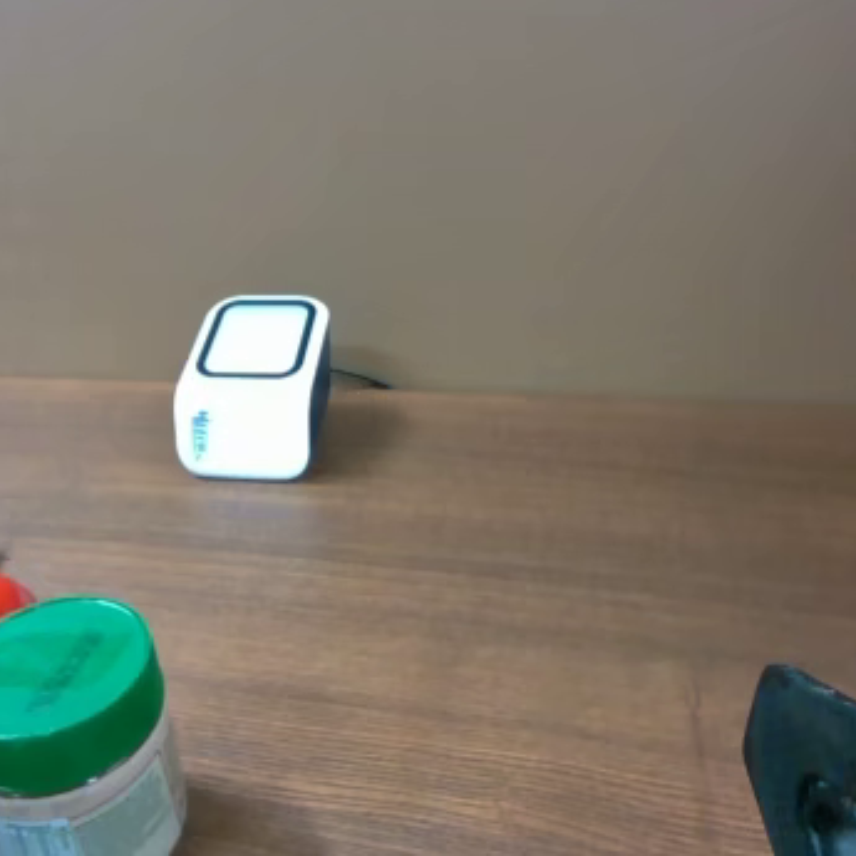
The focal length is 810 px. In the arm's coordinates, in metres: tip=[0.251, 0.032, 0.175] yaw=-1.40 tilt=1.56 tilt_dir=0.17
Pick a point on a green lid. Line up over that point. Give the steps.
Green lid: at (60, 666)
Where the gripper would land: below the picture
Error right in the picture ≈ -0.090 m
Error up in the picture ≈ 0.106 m
Picture right, in the arm's axes = (cos(yaw), sin(yaw)) = (cos(-1.40), sin(-1.40)) = (0.170, -0.985)
Picture up, in the arm's axes = (-sin(yaw), cos(yaw)) = (0.985, 0.170)
Move = error right × picture right + error up × picture up = -0.090 × (0.170, -0.985) + 0.106 × (0.985, 0.170) = (0.089, 0.107) m
Goal = tip + move = (0.251, 0.032) + (0.089, 0.107) = (0.340, 0.139) m
Distance to move = √(0.089² + 0.107²) = 0.139 m
Lined up already (within 0.02 m)? 0.139 ≥ 0.02, so no
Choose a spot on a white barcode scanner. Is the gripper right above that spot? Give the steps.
White barcode scanner: at (254, 380)
Where the gripper would land: below the picture
Error right in the picture ≈ -0.077 m
Error up in the picture ≈ 0.402 m
Picture right, in the arm's axes = (cos(yaw), sin(yaw)) = (cos(-1.40), sin(-1.40)) = (0.170, -0.985)
Picture up, in the arm's axes = (-sin(yaw), cos(yaw)) = (0.985, 0.170)
Move = error right × picture right + error up × picture up = -0.077 × (0.170, -0.985) + 0.402 × (0.985, 0.170) = (0.383, 0.144) m
Goal = tip + move = (0.251, 0.032) + (0.383, 0.144) = (0.634, 0.176) m
Distance to move = √(0.383² + 0.144²) = 0.409 m
Lined up (within 0.02 m)? 0.409 ≥ 0.02, so no
